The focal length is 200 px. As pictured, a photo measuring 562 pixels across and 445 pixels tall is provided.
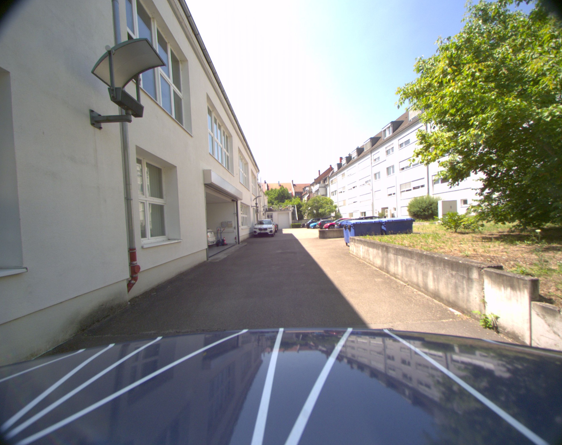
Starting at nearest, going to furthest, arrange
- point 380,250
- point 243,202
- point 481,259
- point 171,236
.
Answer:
1. point 481,259
2. point 380,250
3. point 171,236
4. point 243,202

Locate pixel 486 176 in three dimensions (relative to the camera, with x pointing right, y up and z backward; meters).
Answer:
(5.64, 1.27, -5.62)

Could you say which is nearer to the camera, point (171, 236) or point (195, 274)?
point (171, 236)

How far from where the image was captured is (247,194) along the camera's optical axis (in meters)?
18.8

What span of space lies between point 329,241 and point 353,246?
677 cm

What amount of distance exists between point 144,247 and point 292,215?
148ft

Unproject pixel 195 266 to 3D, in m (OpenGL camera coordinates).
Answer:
(-3.14, -1.59, -7.34)

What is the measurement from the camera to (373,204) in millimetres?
34724

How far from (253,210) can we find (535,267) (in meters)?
20.2

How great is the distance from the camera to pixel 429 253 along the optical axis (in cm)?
449

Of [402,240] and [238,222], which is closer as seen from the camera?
[402,240]

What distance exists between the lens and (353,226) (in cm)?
815

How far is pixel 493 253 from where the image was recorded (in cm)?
423

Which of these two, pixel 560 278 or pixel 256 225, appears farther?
pixel 256 225

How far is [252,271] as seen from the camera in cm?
690

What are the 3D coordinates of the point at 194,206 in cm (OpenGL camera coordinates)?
(-322, 59, -749)

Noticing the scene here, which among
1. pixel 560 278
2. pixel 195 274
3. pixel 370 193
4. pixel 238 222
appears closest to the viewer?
pixel 560 278

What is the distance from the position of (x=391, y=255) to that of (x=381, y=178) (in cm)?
3131

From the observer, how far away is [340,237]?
591 inches

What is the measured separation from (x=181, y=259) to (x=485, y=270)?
700 cm

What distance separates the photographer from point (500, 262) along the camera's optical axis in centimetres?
354

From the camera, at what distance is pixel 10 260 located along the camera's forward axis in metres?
2.30

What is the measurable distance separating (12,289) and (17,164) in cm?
144
